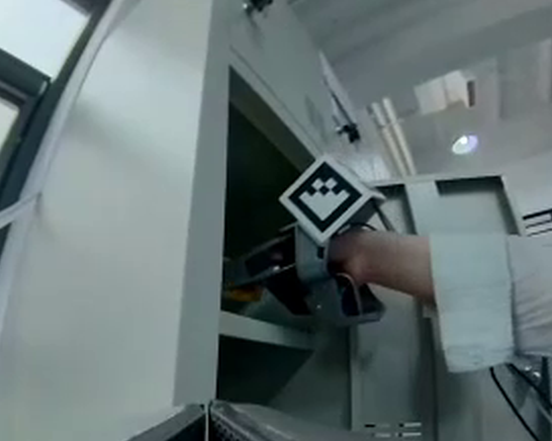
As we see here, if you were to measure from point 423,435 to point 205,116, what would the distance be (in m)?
0.389

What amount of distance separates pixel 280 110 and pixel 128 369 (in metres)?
0.301

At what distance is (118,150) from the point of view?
0.267 m

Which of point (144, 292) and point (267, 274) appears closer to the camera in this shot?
point (144, 292)

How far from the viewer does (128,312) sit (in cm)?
16.1

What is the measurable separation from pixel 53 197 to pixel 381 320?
47.5cm

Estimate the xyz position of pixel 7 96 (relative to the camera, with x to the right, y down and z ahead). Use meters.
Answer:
(-0.772, -0.407, 0.668)

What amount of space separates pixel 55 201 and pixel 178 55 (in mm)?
259

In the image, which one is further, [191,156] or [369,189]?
[369,189]

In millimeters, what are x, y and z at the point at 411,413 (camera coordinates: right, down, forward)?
(164, 212, 311)

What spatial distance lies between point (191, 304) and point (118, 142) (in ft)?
0.693

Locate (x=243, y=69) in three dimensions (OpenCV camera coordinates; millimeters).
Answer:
(-27, -149, 291)

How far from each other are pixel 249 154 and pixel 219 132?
0.556 ft

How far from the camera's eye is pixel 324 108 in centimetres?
54.3

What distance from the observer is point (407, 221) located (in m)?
0.417

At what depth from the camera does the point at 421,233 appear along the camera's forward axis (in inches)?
15.68

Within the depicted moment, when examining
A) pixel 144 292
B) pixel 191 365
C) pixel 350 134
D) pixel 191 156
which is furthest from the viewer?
pixel 350 134

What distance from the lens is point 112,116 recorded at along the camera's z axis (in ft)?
1.074

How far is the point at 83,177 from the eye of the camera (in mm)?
306

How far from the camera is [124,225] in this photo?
20.4 cm

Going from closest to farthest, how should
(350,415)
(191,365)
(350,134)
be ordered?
1. (191,365)
2. (350,415)
3. (350,134)

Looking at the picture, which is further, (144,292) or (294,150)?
(294,150)

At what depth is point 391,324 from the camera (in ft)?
1.196
